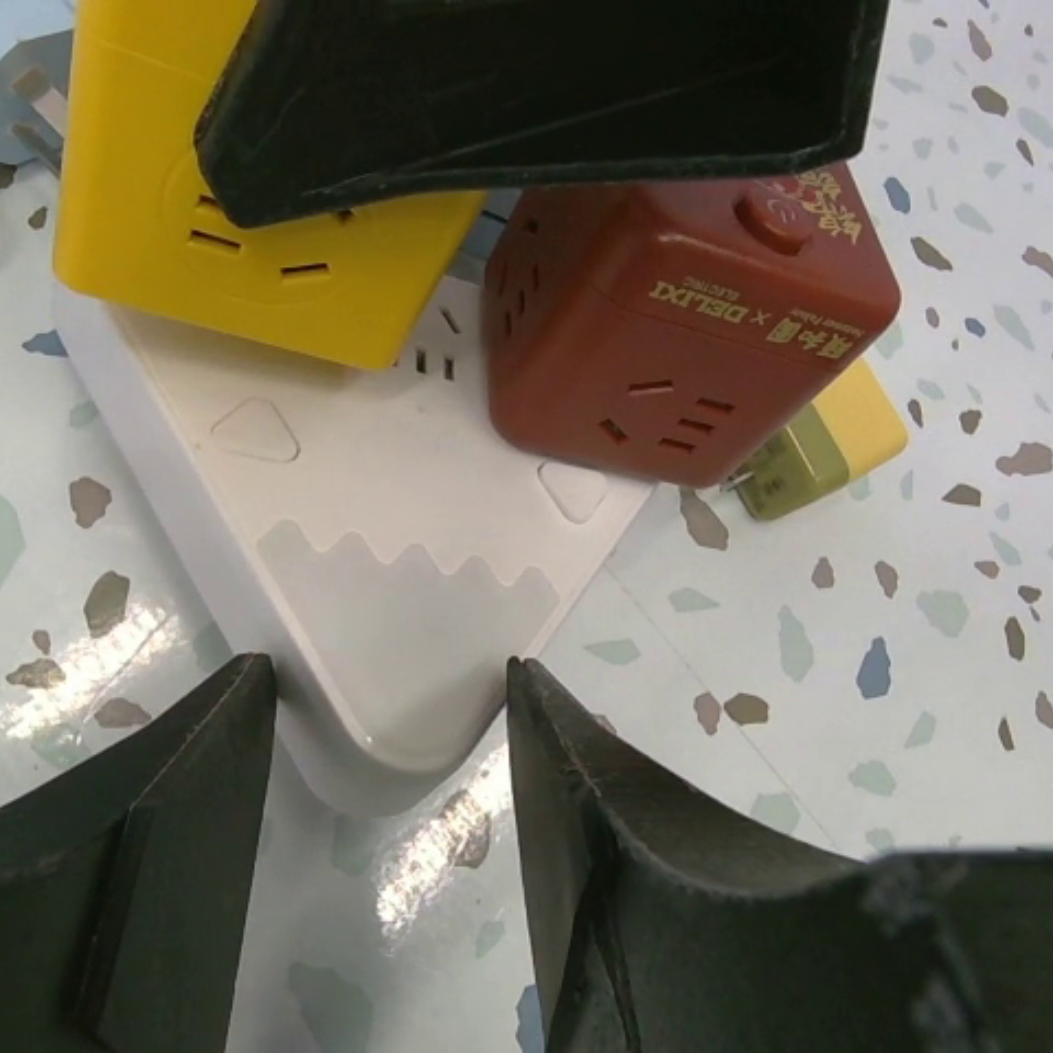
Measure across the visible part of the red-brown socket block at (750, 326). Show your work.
Actual span ≈ 7.2 cm
Opposite edges: (489, 348), (894, 315)
Span in pixels = √((894 − 489)² + (348 − 315)²) = 406 px
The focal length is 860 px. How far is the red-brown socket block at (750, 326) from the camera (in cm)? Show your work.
Depth = focal length × actual span / span in pixels = 860 × 7.2 / 406 = 15.3 cm
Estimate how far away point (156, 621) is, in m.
0.18
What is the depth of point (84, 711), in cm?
16.8
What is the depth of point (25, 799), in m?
0.09
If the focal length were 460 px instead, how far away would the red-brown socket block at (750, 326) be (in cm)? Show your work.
Depth = focal length × actual span / span in pixels = 460 × 7.2 / 406 = 8.2 cm
